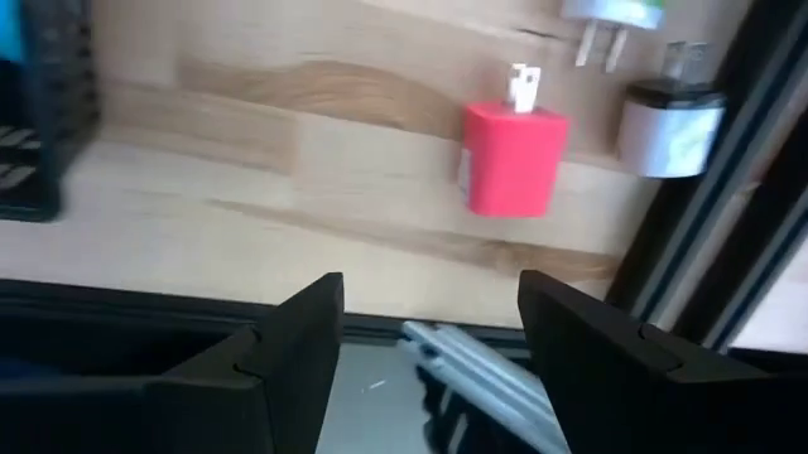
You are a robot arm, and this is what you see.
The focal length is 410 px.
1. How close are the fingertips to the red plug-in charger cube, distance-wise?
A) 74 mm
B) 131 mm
A
